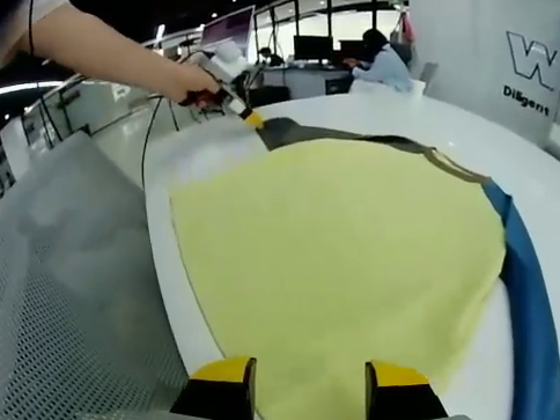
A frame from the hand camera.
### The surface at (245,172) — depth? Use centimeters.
35.5 centimeters.

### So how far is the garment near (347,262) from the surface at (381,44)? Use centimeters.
228.7 centimeters.

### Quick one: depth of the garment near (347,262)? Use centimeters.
20.1 centimeters.

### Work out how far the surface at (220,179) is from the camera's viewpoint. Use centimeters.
35.0 centimeters.

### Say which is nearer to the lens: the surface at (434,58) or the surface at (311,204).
The surface at (311,204).

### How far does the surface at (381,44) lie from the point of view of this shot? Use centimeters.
168.2 centimeters.

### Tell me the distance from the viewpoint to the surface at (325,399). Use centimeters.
11.4 centimeters.

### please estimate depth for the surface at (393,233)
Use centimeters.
21.9 centimeters.

